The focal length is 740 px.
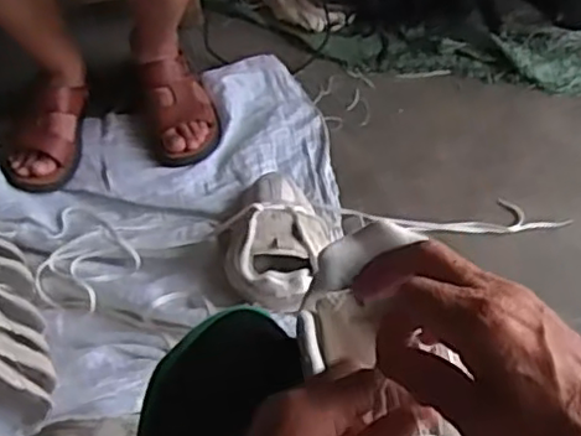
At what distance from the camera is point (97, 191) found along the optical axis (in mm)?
1347

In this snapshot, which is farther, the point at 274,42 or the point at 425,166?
the point at 274,42

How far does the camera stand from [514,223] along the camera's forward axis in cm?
127.3

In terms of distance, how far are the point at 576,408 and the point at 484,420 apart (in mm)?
36

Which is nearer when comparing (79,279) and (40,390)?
(40,390)

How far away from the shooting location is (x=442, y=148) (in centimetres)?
138.5

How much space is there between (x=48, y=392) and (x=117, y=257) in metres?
0.24

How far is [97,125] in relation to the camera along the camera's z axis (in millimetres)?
1483

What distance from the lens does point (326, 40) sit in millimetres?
1582

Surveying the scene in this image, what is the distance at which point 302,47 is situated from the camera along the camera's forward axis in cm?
157.8

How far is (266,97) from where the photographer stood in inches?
57.60

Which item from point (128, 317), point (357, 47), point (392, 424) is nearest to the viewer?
point (392, 424)

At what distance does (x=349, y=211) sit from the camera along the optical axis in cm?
128.9

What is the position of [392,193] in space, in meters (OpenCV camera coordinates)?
(0.181, -0.042, 1.306)

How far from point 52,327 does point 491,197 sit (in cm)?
76.6

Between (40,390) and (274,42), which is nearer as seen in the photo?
(40,390)

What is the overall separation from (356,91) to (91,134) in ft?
1.68

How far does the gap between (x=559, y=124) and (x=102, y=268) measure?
2.940 ft

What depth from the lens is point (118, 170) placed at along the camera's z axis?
138.1 cm

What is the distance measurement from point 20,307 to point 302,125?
59.0 cm

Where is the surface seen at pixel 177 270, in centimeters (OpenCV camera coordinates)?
(-17.4, 8.4, 119.0)

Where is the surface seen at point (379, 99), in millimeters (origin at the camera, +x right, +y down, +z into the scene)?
(178, -230, 1473)

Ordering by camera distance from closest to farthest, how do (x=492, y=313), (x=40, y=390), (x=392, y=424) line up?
(x=492, y=313) → (x=392, y=424) → (x=40, y=390)
